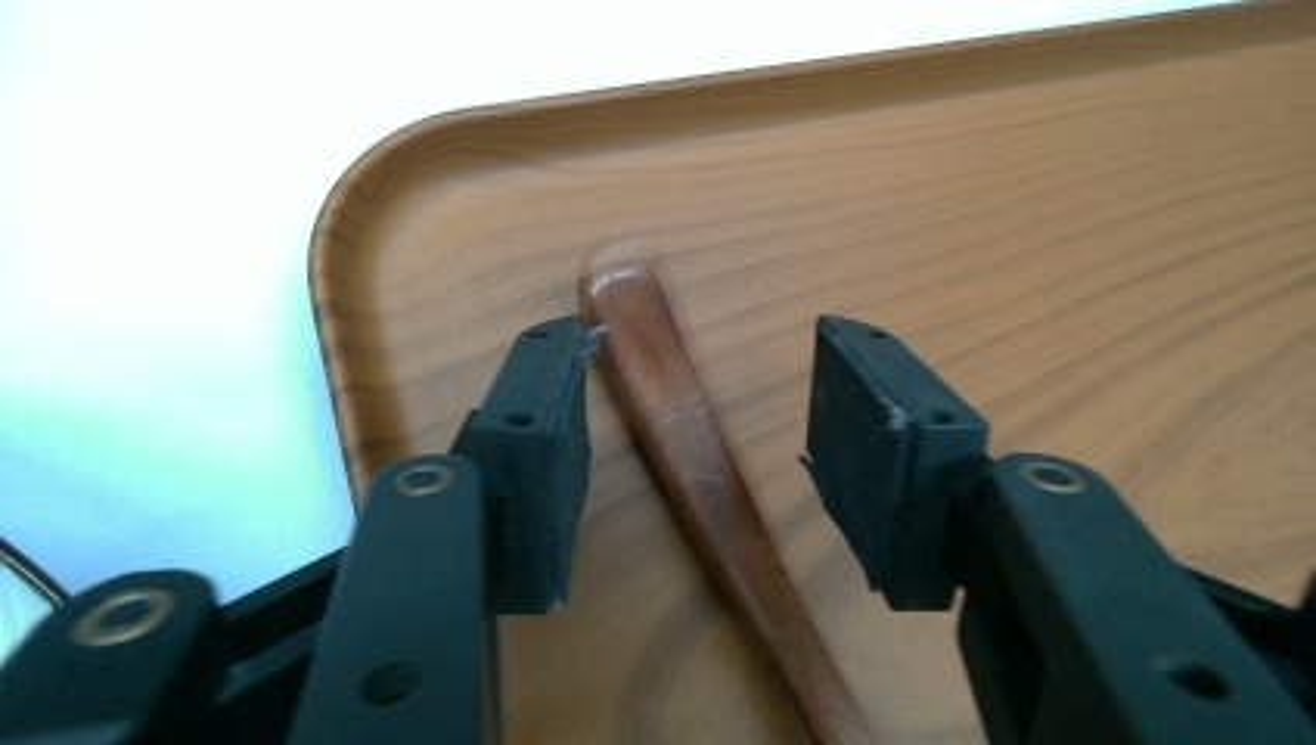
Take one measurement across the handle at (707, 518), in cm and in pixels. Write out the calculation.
True size ≈ 1.3 cm
Endpoints: (684, 530), (751, 498)
Apparent size = √((751 − 684)² + (530 − 498)²) = 74 px
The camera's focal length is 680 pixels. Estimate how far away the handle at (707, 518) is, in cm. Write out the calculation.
Distance from the camera = focal length × true size / apparent size = 680 × 1.3 / 74 = 11.9 cm
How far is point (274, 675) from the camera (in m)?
0.062
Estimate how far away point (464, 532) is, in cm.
6.5
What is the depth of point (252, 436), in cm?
11.3
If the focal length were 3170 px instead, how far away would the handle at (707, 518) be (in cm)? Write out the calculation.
Distance from the camera = focal length × true size / apparent size = 3170 × 1.3 / 74 = 55.7 cm
